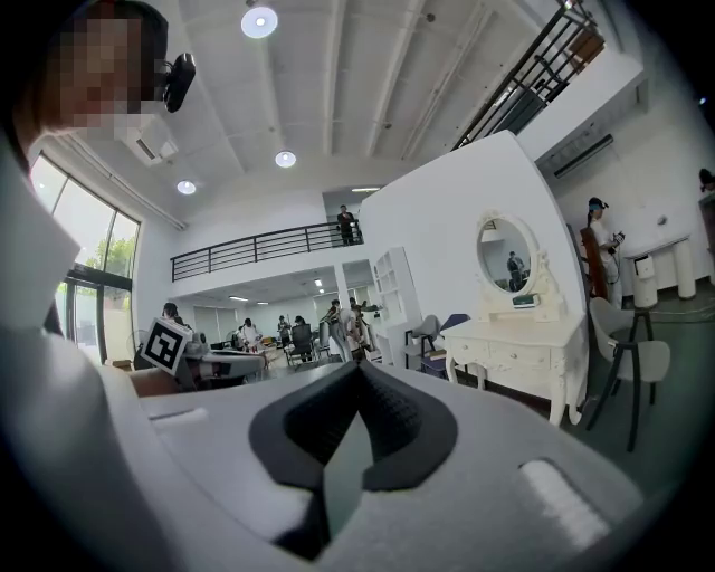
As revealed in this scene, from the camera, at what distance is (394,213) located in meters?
2.56

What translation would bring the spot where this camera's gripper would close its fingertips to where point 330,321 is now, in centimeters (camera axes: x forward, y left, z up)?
(279.3, 50.6, -63.2)

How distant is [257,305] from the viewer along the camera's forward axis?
17.959 feet

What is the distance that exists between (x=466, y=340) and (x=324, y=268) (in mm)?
3761

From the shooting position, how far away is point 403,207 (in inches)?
89.23

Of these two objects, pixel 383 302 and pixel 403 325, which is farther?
pixel 383 302

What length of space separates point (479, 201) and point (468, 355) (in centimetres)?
119.0

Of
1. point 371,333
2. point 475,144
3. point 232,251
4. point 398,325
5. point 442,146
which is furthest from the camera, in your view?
point 442,146

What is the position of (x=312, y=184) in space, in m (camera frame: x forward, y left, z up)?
(4.672, 1.445, 2.990)

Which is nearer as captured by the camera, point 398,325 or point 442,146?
point 398,325

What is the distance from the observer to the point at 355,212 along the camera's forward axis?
4954 mm

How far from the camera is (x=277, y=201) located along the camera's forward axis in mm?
4409

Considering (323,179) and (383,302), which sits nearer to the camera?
(383,302)

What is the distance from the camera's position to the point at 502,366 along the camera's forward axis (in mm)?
761

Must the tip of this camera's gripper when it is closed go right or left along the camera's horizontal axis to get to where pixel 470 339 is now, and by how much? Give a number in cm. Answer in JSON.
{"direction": "right", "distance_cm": 77.5}

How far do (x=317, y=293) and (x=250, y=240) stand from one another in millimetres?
2678

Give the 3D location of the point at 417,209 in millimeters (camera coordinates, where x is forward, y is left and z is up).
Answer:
(1980, -732, 921)

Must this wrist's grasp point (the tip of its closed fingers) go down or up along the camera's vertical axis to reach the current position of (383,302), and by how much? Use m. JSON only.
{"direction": "down", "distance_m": 0.331}

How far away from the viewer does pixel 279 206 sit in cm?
439.7

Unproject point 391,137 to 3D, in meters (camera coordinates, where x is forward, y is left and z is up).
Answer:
(4.405, -1.032, 4.633)

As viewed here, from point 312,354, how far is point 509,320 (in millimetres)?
3780

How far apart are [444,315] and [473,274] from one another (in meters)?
0.71

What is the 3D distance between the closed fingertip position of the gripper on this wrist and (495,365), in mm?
1194

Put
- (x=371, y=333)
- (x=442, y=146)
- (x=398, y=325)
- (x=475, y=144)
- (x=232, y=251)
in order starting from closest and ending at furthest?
1. (x=475, y=144)
2. (x=398, y=325)
3. (x=371, y=333)
4. (x=232, y=251)
5. (x=442, y=146)

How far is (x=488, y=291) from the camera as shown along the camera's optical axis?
119.6cm

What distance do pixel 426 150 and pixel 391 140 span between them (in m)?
1.38

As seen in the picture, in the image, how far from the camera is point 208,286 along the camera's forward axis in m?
3.70
